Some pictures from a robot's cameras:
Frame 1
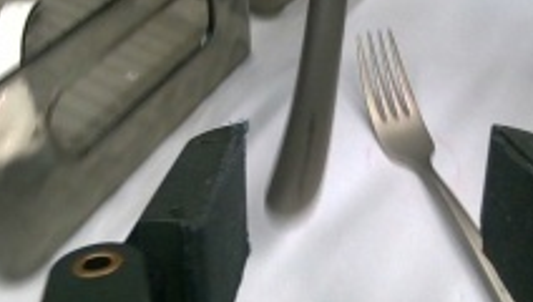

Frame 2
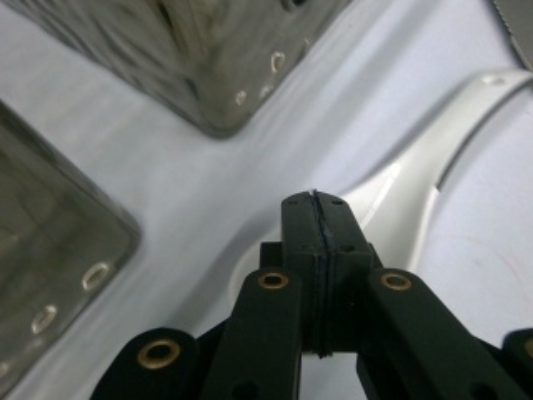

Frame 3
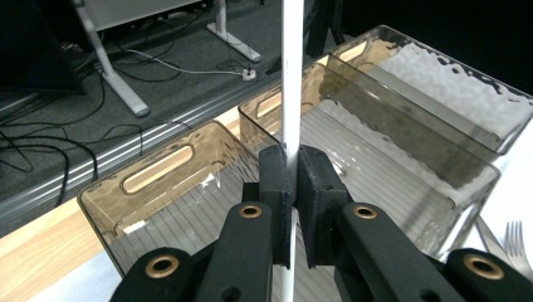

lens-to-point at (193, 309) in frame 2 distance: 4.5 inches
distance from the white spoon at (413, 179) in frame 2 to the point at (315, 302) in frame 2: 2.7 inches
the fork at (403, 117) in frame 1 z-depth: 9.5 inches
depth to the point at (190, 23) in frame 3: 74.4 inches
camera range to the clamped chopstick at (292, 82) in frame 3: 4.1 inches
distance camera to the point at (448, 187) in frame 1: 8.5 inches
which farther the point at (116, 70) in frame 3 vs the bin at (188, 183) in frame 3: the point at (116, 70) in frame 3
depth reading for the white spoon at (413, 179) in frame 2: 4.9 inches
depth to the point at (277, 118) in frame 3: 16.2 inches
